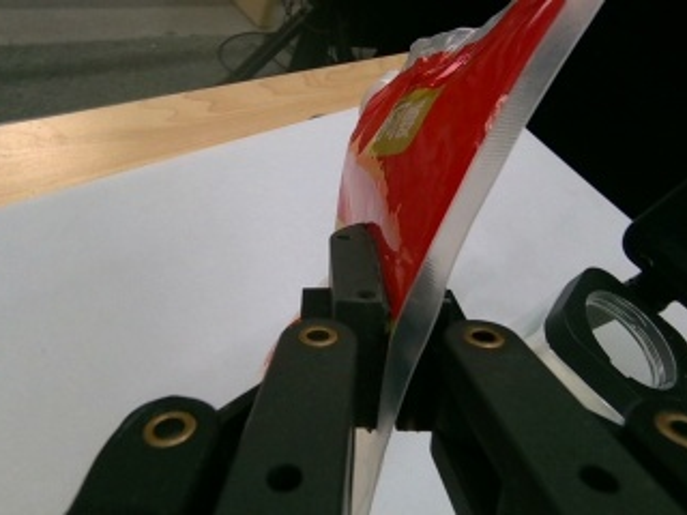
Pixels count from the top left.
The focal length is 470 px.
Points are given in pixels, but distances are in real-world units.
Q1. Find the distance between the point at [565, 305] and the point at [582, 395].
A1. about 0.04m

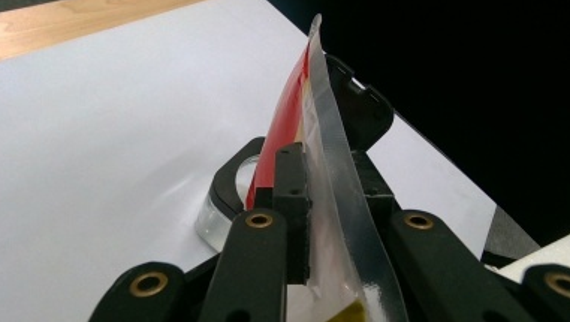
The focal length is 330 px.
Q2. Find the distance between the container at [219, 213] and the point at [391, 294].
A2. about 0.18m

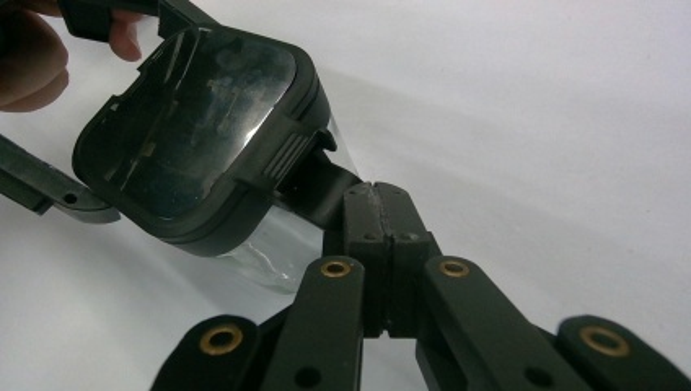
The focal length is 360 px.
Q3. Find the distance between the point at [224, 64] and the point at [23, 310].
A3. about 0.21m

